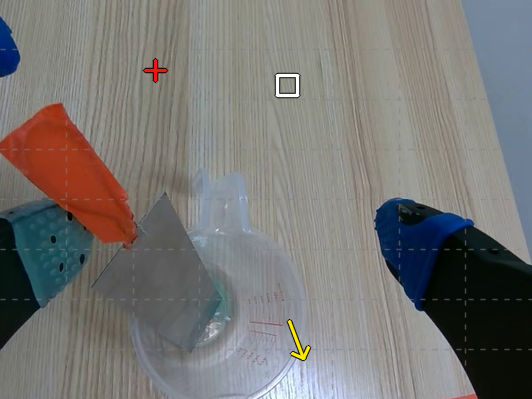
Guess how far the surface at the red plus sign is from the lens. 301 millimeters
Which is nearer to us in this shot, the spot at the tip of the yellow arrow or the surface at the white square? the spot at the tip of the yellow arrow
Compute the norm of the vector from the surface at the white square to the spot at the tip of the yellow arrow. 250 millimeters
